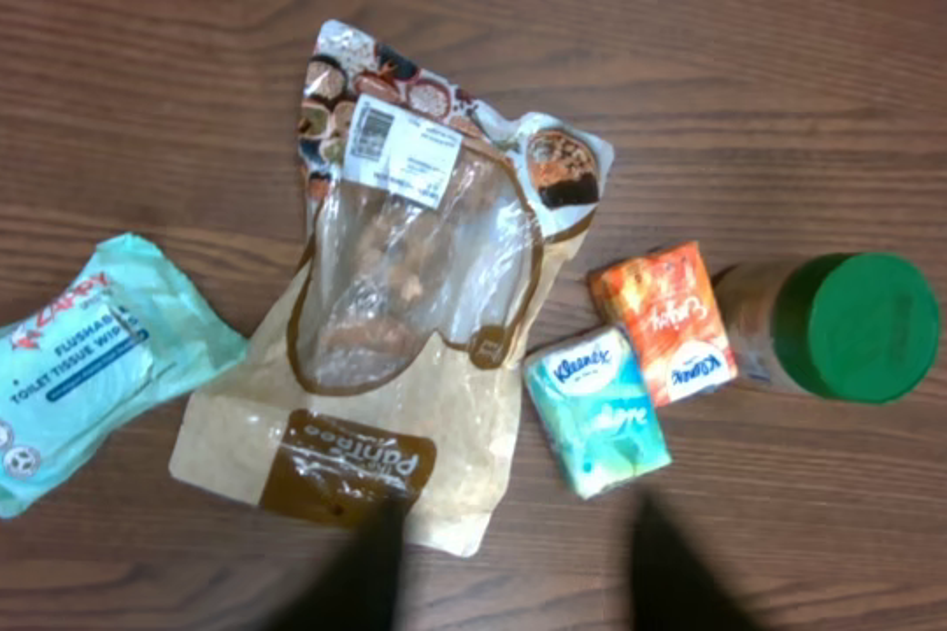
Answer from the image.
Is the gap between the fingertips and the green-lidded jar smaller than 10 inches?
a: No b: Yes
b: Yes
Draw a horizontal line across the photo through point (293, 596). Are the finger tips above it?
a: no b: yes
b: yes
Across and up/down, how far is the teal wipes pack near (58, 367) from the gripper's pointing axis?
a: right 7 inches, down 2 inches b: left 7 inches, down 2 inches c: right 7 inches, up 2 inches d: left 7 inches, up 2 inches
b: left 7 inches, down 2 inches
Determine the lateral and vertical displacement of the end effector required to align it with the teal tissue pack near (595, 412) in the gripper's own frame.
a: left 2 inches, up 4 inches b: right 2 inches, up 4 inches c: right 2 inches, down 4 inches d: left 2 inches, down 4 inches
c: right 2 inches, down 4 inches
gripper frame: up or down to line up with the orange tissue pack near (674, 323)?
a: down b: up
a: down
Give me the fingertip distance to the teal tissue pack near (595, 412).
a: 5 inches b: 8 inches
b: 8 inches
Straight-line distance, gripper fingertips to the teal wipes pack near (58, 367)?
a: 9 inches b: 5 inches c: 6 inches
a: 9 inches
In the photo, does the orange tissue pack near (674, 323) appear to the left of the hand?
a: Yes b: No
b: No
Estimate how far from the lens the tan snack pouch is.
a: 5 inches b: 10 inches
b: 10 inches
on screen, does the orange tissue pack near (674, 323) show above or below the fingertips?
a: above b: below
a: above
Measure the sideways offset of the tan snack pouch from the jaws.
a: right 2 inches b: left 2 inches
b: left 2 inches
